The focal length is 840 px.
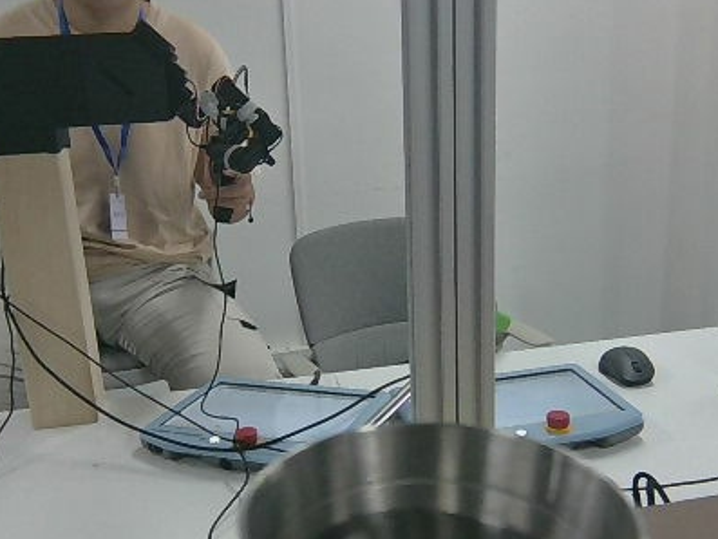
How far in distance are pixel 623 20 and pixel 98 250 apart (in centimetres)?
186.5

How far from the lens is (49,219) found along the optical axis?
1.16 m

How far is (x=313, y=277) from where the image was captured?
192.1 centimetres

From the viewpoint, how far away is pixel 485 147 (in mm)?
605

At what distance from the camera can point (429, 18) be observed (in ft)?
1.90

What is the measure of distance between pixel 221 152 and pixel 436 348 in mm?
709

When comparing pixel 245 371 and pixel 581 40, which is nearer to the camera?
pixel 245 371

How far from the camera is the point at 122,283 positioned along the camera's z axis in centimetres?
161.1

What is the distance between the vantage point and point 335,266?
6.374 feet

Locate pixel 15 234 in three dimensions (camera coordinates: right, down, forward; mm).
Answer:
(-472, -48, 1156)

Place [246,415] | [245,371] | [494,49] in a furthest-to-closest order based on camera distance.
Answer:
[245,371]
[246,415]
[494,49]

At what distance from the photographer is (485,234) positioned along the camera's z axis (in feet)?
2.02

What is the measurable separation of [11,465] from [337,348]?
0.92 metres

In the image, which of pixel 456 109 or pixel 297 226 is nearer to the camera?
pixel 456 109

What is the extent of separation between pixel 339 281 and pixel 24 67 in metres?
0.97

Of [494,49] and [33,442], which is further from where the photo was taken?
[33,442]

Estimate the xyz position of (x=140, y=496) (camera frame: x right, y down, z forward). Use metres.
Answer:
(-0.266, 0.276, 1.007)

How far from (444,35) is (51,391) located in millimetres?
867

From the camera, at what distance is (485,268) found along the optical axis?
621 millimetres

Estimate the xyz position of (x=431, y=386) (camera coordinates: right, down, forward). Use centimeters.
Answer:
(5.5, 8.8, 63.4)

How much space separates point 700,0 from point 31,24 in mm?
2015

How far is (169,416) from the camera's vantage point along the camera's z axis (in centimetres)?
116.4

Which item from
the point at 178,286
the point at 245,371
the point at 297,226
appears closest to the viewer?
the point at 245,371
